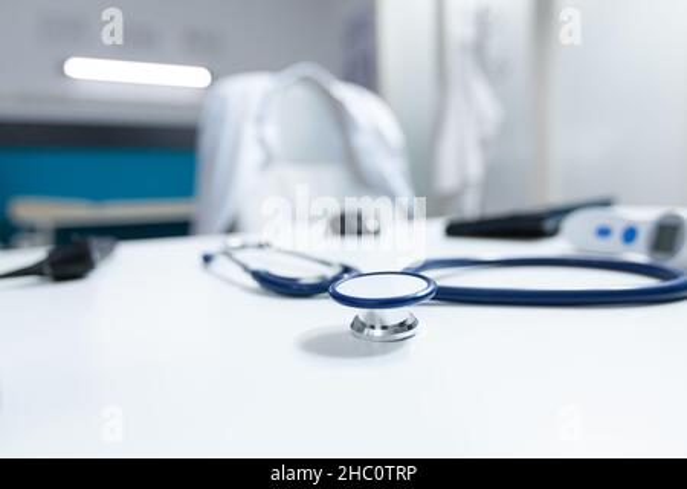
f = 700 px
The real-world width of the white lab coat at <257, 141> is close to 0.48 metres.
